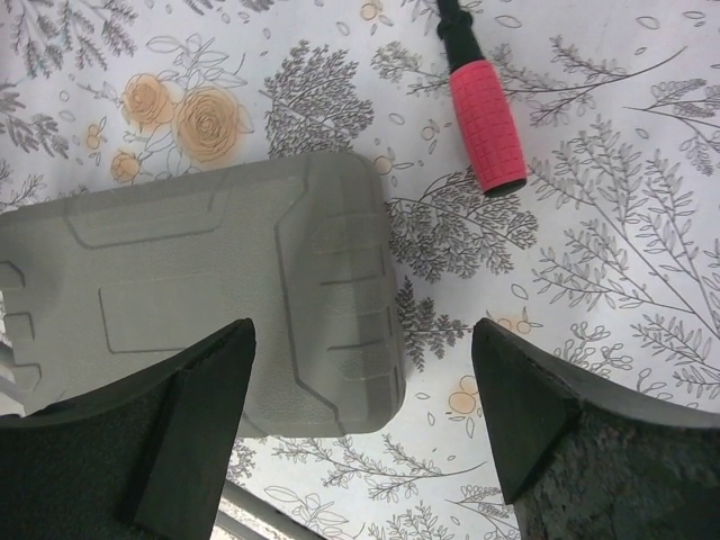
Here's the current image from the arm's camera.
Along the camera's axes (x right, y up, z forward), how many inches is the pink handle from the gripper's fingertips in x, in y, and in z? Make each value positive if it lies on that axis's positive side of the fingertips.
(2.0, 3.2, 1.2)
